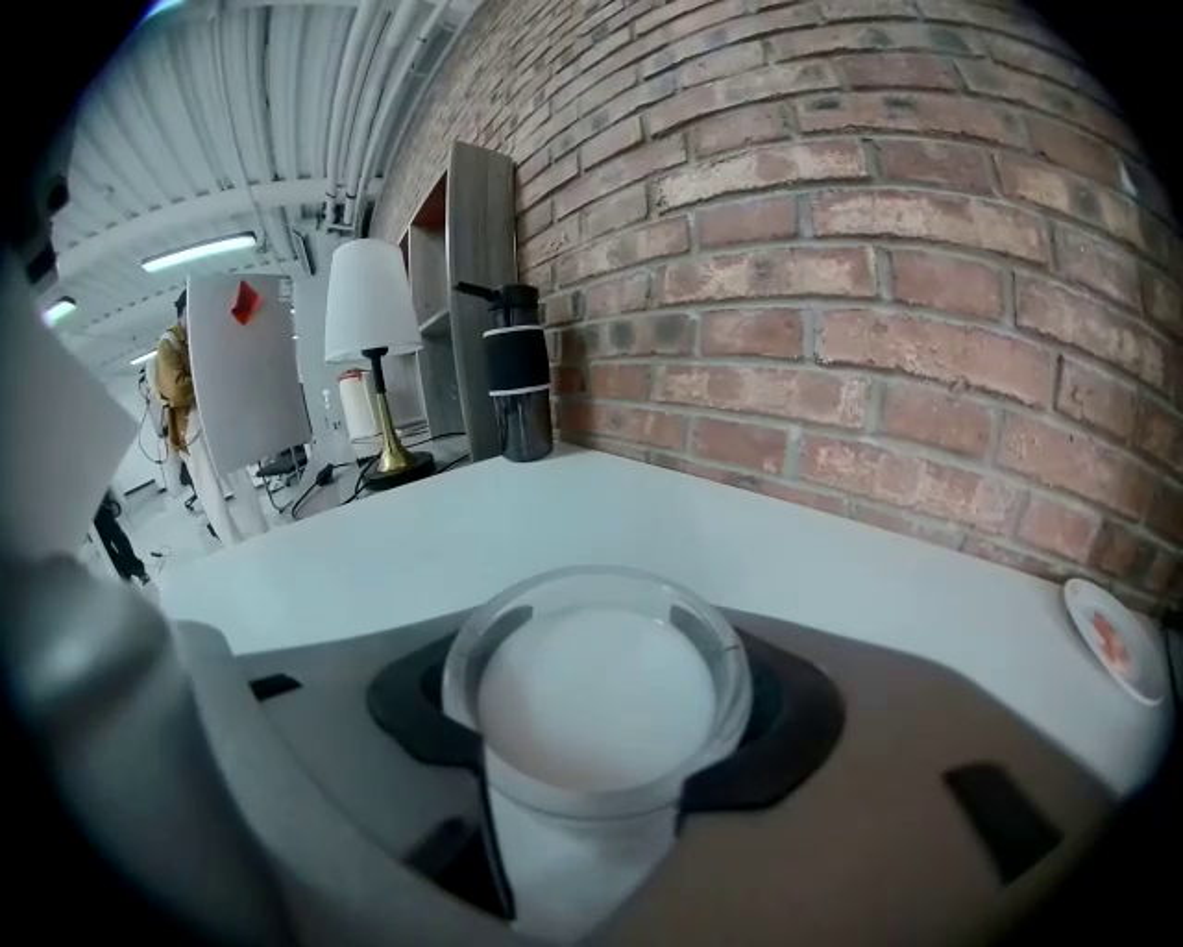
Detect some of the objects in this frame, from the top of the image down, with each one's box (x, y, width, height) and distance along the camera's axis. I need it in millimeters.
- wooden shelf unit: [399, 142, 119, 320]; 360 mm
- white table lamp: [325, 239, 109, 249]; 299 mm
- black bottle: [457, 283, 96, 179]; 346 mm

